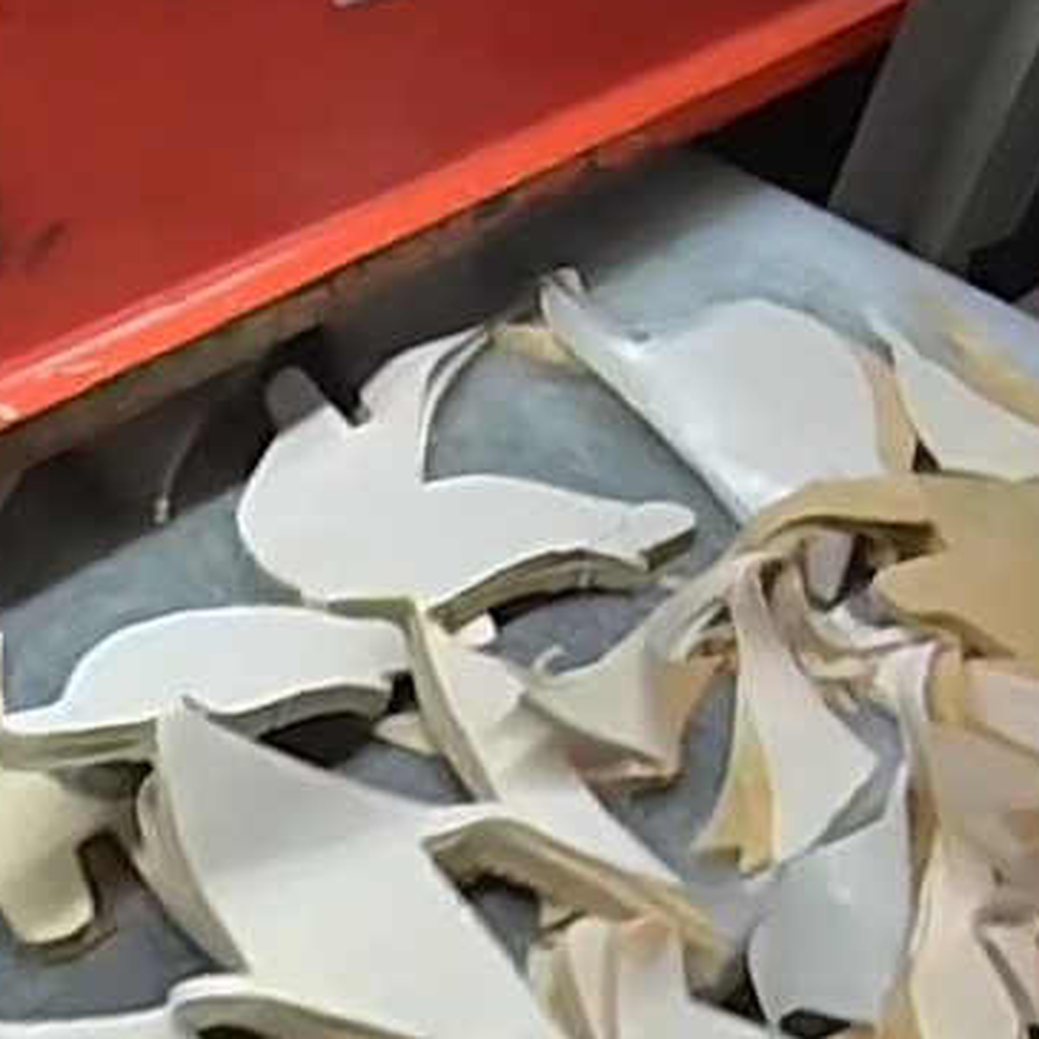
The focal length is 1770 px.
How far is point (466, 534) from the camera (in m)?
0.724
